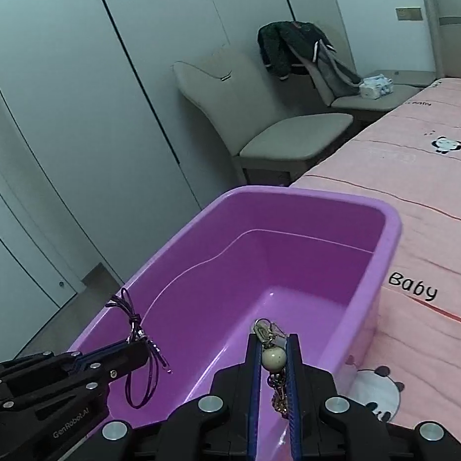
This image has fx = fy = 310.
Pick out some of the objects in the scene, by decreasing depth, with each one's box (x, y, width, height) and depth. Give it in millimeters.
beige chair: [292, 49, 128, 73], 1193 mm
white tissue pack: [359, 74, 34, 26], 1148 mm
dark green jacket: [257, 21, 105, 76], 1140 mm
beige chair: [173, 47, 180, 133], 1111 mm

